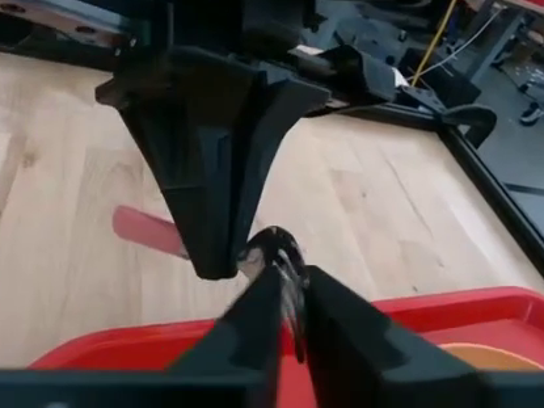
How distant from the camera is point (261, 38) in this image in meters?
0.144

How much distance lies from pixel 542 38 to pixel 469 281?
415.1cm

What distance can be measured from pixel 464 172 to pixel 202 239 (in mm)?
466

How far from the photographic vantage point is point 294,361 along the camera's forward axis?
269 millimetres

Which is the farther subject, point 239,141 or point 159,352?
point 159,352

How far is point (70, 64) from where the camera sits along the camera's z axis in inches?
16.34

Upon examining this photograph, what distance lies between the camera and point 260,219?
353 millimetres

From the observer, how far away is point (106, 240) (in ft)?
0.940

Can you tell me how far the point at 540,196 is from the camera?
2483 millimetres

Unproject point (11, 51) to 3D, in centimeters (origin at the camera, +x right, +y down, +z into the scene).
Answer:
(-25.2, -14.7, 39.4)

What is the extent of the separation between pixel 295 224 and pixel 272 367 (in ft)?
0.998

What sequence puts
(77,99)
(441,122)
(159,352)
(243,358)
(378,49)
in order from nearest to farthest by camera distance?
1. (243,358)
2. (159,352)
3. (77,99)
4. (441,122)
5. (378,49)

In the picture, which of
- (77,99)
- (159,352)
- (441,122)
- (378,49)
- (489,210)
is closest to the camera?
(159,352)

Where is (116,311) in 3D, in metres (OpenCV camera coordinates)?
(-0.096, 0.066, 0.253)

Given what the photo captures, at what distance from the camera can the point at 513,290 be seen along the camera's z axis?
0.356m

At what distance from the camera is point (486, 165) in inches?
20.99

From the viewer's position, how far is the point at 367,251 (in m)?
0.371

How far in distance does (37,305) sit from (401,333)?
235 millimetres

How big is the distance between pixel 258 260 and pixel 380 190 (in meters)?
0.327

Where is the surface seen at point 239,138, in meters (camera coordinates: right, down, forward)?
(-0.012, -0.023, 0.152)

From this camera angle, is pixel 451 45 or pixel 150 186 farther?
pixel 451 45

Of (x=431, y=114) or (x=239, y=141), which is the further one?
(x=431, y=114)

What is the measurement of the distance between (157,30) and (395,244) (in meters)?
0.316
